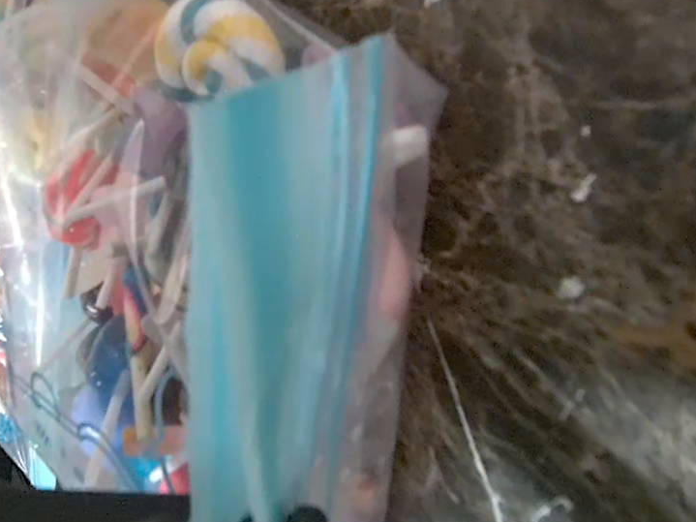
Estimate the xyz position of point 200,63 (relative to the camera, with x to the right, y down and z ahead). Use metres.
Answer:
(-0.027, -0.034, 0.114)

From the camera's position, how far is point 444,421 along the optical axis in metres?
0.121

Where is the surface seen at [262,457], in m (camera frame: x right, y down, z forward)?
(-0.012, 0.024, 0.089)

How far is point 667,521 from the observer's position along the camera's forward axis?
97 mm

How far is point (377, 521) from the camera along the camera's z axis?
0.134m

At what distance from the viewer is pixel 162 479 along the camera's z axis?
149 millimetres

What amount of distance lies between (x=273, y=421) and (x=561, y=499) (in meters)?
0.048

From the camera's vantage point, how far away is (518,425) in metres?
0.110

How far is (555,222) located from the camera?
0.321 ft

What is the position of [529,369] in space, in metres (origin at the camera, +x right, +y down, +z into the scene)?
(0.027, 0.015, 0.107)

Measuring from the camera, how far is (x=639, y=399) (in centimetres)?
9.5

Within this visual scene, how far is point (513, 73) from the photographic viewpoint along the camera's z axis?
0.097 meters

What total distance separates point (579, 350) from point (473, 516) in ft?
0.122

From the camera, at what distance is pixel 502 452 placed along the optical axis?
113 mm
